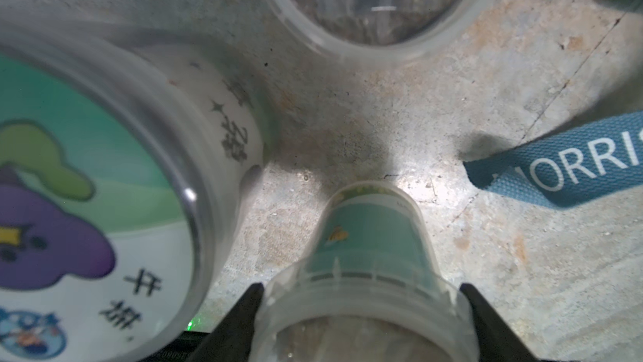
The blue strap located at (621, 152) closer than 80 millimeters to the fingertips? Return a boolean. Answer: False
